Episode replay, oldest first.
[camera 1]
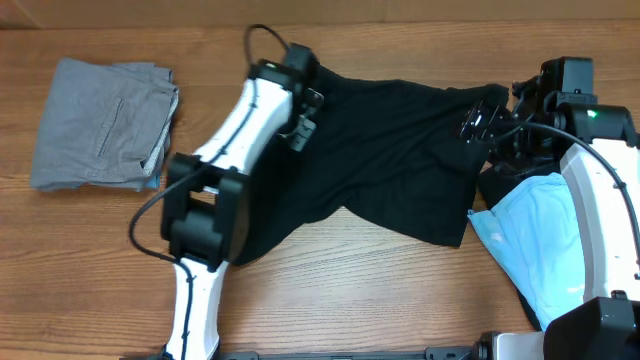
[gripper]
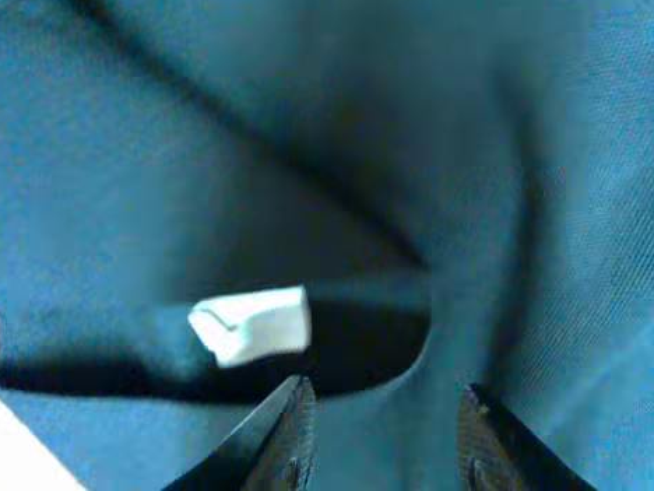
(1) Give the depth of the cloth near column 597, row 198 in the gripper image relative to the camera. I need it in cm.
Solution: approximately 10.7 centimeters
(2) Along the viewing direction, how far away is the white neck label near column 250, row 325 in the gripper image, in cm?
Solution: approximately 12.9 centimeters
